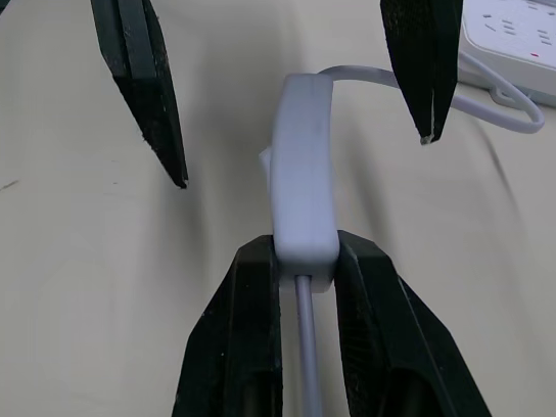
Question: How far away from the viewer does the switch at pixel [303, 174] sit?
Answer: roughly 9.2 cm

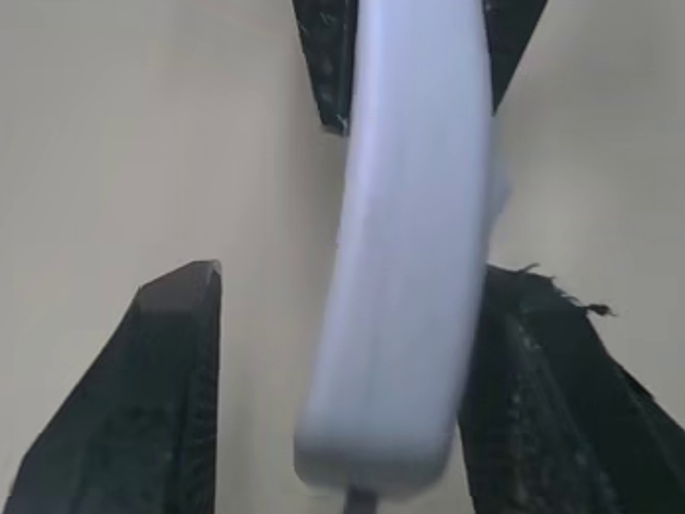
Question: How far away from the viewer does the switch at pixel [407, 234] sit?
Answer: roughly 7.3 cm

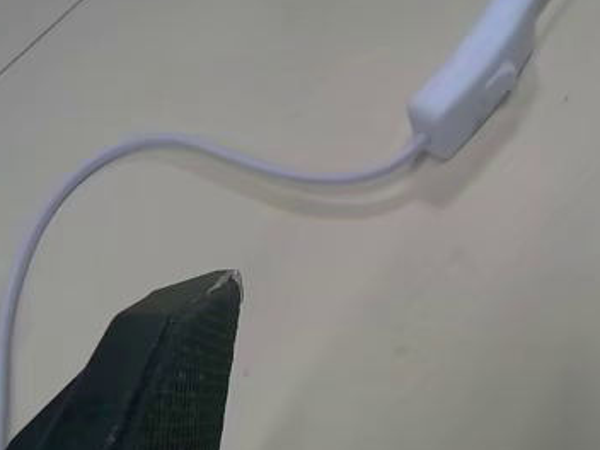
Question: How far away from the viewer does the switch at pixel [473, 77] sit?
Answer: roughly 19.8 cm

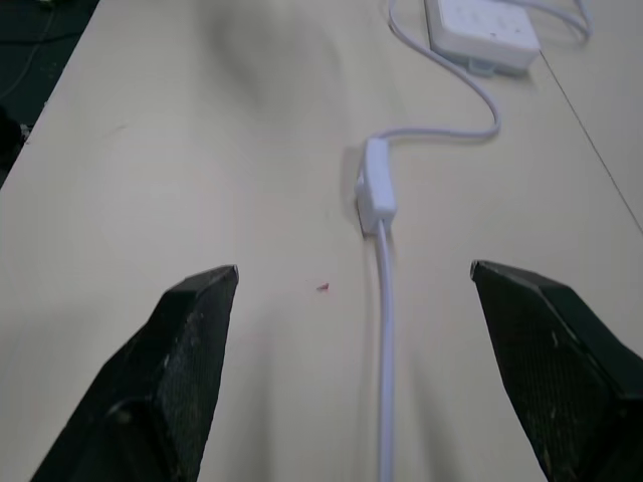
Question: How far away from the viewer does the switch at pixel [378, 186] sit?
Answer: roughly 21.1 cm

